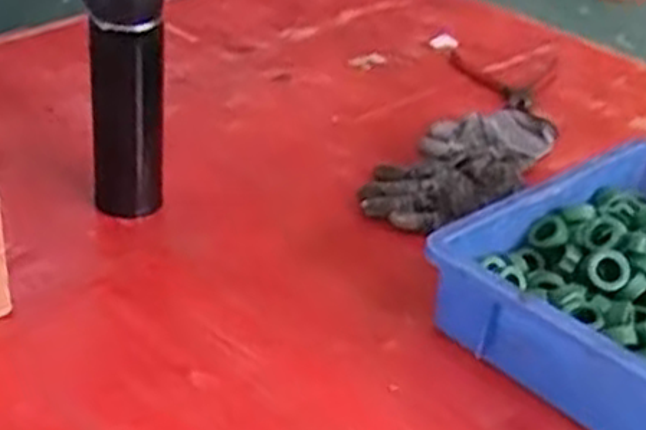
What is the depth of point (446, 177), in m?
0.92
